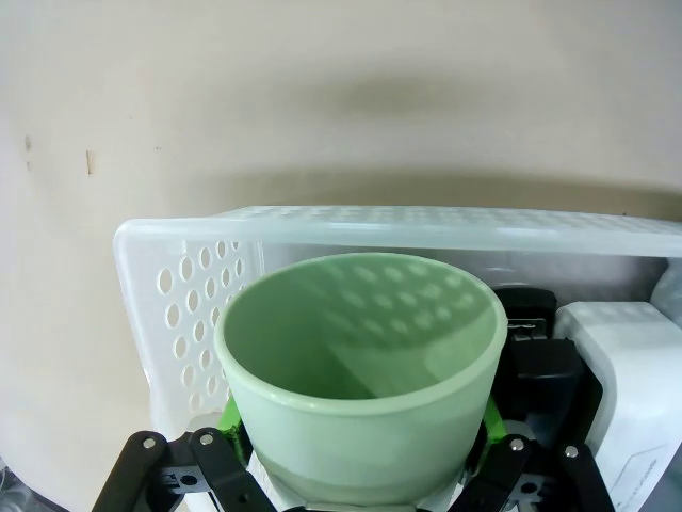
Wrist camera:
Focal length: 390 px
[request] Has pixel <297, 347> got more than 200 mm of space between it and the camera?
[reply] no
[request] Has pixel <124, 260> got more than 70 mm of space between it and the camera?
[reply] yes
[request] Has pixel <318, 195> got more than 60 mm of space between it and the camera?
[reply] yes
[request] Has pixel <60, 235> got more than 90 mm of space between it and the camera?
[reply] yes
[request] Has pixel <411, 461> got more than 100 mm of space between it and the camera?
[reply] no
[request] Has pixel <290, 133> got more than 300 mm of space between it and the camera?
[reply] no
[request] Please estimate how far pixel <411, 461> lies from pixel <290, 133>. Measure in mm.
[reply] approximately 127 mm
